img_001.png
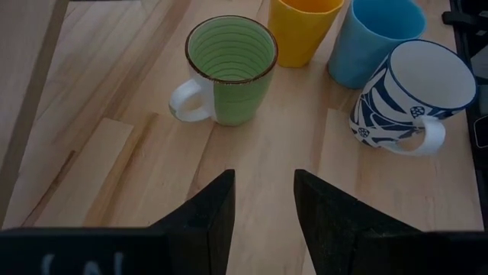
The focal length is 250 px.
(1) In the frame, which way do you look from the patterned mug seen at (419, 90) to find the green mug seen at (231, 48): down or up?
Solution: up
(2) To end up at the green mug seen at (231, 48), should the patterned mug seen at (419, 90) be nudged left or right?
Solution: left
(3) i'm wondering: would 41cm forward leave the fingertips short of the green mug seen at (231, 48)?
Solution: no
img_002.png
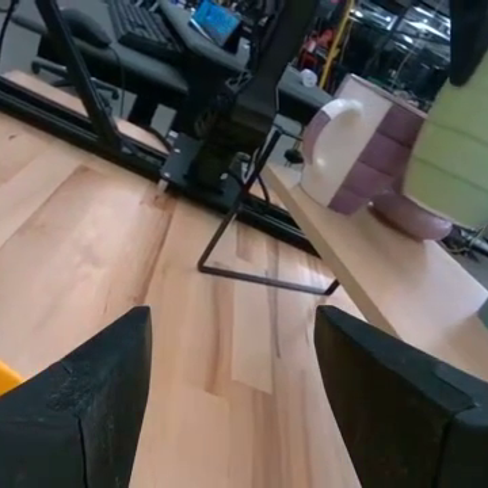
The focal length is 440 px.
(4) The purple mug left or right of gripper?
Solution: right
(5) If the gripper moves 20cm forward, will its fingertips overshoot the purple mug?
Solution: no
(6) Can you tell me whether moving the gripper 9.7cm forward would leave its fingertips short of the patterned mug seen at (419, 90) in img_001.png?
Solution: yes
